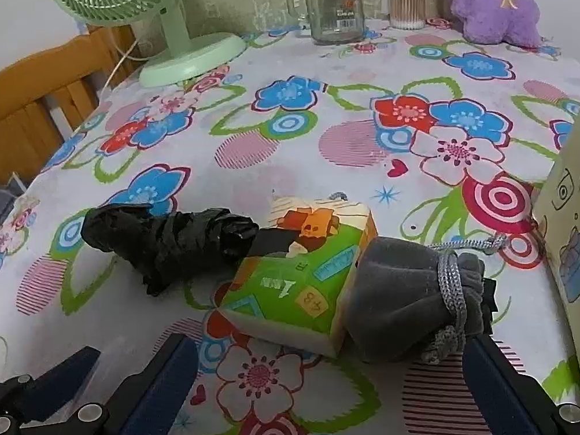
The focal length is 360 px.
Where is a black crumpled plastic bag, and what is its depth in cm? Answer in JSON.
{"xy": [170, 241], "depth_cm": 17.5}
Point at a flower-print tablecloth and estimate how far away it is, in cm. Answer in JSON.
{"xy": [332, 146], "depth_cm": 26.0}
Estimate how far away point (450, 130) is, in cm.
25.8
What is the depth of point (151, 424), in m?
0.075
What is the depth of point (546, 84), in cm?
31.0
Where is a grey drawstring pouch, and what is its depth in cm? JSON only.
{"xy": [406, 301], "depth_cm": 12.9}
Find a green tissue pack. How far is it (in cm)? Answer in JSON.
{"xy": [300, 276], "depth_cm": 15.0}
